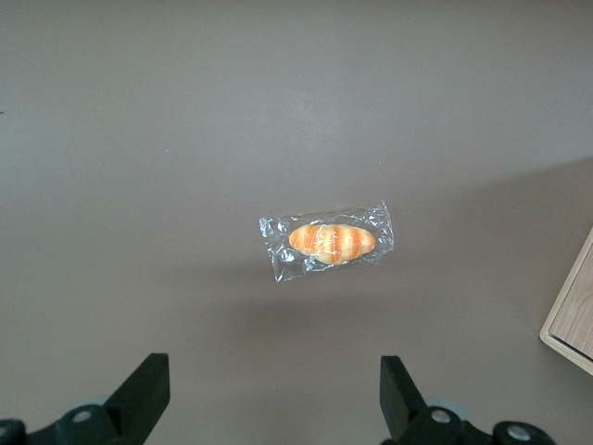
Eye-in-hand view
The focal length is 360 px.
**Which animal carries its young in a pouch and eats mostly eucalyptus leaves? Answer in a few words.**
The koala

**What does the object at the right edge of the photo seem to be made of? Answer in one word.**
Wood

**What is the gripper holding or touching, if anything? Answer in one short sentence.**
The gripper isn't holding or touching anything.

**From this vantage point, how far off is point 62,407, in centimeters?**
60.5 centimeters

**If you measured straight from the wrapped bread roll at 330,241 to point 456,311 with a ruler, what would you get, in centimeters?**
24.2 centimeters

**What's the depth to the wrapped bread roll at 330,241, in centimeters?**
55.6 centimeters

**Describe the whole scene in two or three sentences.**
A small orange and cream striped bread roll in clear plastic wrapping lies on a plain grey-brown surface. Two black gripper fingers reach in from the bottom of the view, open and apart. The corner of a light wooden object shows at the right edge, with soft shadows nearby.

